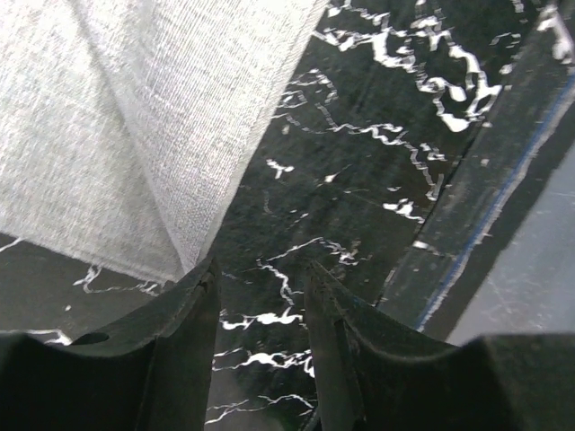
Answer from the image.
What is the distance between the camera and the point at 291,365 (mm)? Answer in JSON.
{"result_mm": 282}
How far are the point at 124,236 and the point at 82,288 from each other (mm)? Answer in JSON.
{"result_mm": 39}
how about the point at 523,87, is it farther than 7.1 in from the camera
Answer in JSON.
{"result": true}
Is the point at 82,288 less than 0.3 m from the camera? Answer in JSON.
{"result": true}
